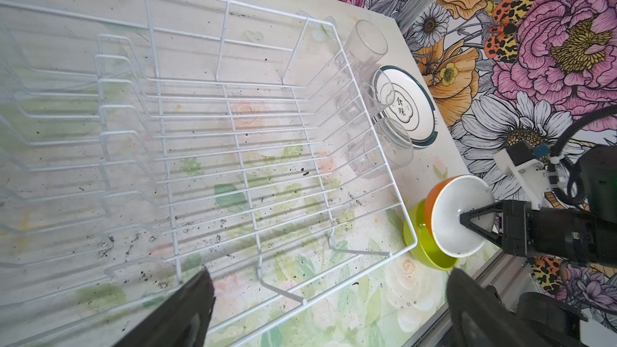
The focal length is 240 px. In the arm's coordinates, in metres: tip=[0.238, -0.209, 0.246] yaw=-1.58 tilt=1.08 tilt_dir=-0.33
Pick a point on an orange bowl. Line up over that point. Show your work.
Orange bowl: at (447, 198)
Where the gripper would land: (223, 295)
Offset right in the picture: about 0.281 m
Offset up in the picture: about 0.118 m
Picture right, in the arm's axes = (cos(yaw), sin(yaw)) = (cos(-1.58), sin(-1.58)) = (-0.009, -1.000)
Picture up, in the arm's axes = (-sin(yaw), cos(yaw)) = (1.000, -0.009)
Move = offset right * picture right + offset up * picture up = 0.281 * (-0.009, -1.000) + 0.118 * (1.000, -0.009) = (0.115, -0.282) m
Goal = tip + move = (0.238, -0.209) + (0.115, -0.282) = (0.353, -0.491) m
Distance to move = sqrt(0.115^2 + (-0.282)^2) = 0.305 m
Lined up to begin with (within 0.02 m)? 0.305 >= 0.02, so no
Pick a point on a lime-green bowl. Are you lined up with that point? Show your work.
Lime-green bowl: at (423, 251)
Where the gripper would land: (223, 295)
Offset right in the picture: about 0.277 m
Offset up in the picture: about 0.053 m
Picture right, in the arm's axes = (cos(yaw), sin(yaw)) = (cos(-1.58), sin(-1.58)) = (-0.009, -1.000)
Picture up, in the arm's axes = (-sin(yaw), cos(yaw)) = (1.000, -0.009)
Move = offset right * picture right + offset up * picture up = 0.277 * (-0.009, -1.000) + 0.053 * (1.000, -0.009) = (0.051, -0.277) m
Goal = tip + move = (0.238, -0.209) + (0.051, -0.277) = (0.289, -0.486) m
Distance to move = sqrt(0.051^2 + (-0.277)^2) = 0.282 m
Lined up (within 0.02 m)? 0.282 >= 0.02, so no
